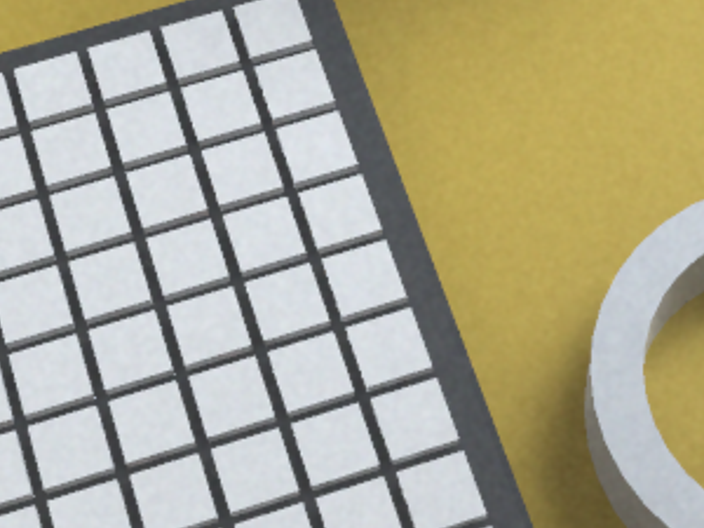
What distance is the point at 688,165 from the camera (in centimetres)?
45.9

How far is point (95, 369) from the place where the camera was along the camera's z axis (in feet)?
1.402

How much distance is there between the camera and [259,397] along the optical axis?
41.8 centimetres

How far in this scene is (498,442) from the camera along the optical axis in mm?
415

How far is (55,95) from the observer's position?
45.9cm

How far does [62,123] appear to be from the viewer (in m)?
0.455

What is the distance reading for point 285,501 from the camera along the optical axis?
0.410 meters

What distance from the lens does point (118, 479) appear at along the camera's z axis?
0.415 meters
